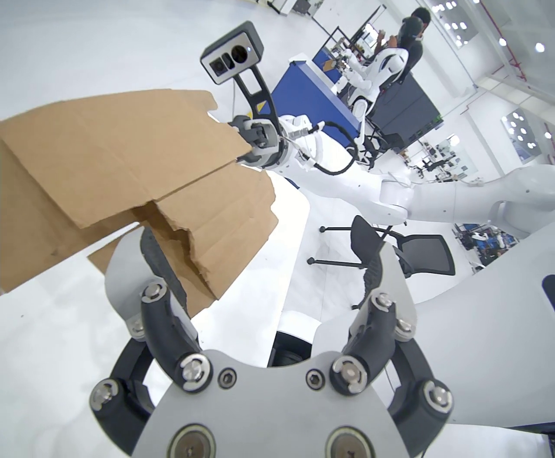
**Question:** Farther one, the surface at (x=85, y=38) or the surface at (x=344, y=193)?
A. the surface at (x=344, y=193)
B. the surface at (x=85, y=38)
**Answer:** B.

**Question:** Which is the far one, the surface at (x=357, y=270) or the surface at (x=127, y=82)?
A. the surface at (x=127, y=82)
B. the surface at (x=357, y=270)
**Answer:** B.

**Question:** Please give distance of the surface at (x=120, y=128) from the surface at (x=127, y=82).
A. 9.0 metres
B. 4.2 metres
C. 19.2 metres
D. 2.0 metres
**Answer:** D.

**Question:** Can you tell how far the surface at (x=138, y=47) is from the camera?
A. 2.6 metres
B. 1.1 metres
C. 4.0 metres
D. 1.7 metres
**Answer:** D.

